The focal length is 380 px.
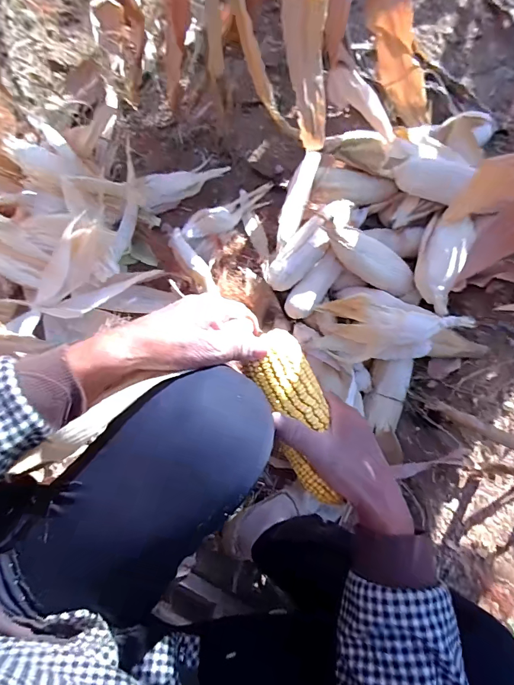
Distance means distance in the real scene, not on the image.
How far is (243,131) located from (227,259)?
0.312m

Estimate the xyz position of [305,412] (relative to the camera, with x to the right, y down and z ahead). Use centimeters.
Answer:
(4.5, 6.4, 35.0)

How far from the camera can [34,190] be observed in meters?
0.698

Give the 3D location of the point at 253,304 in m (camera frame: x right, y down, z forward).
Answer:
(-0.006, -0.074, 0.741)

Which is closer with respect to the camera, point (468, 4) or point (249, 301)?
point (249, 301)

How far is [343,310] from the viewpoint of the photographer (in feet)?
2.219

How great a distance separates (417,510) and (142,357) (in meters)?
0.568

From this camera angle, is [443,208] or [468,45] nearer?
[443,208]

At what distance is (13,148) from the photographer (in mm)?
712

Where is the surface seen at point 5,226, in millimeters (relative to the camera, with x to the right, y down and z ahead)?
(-439, -203, 665)

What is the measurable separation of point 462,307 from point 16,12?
1.233m

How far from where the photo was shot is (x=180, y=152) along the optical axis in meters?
0.816

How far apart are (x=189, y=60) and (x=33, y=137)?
373 mm

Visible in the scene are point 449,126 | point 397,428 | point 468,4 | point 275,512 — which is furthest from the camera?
point 468,4

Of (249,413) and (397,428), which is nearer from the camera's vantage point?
(249,413)

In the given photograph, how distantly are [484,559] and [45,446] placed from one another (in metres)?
0.680

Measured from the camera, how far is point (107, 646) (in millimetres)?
315

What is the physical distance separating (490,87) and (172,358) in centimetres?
116.5

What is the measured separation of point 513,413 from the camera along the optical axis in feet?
2.275

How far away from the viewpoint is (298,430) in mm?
338

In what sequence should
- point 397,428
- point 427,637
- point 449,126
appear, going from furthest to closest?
point 449,126
point 397,428
point 427,637

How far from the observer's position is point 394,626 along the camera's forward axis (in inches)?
11.10

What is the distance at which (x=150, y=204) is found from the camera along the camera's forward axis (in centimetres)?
73.5
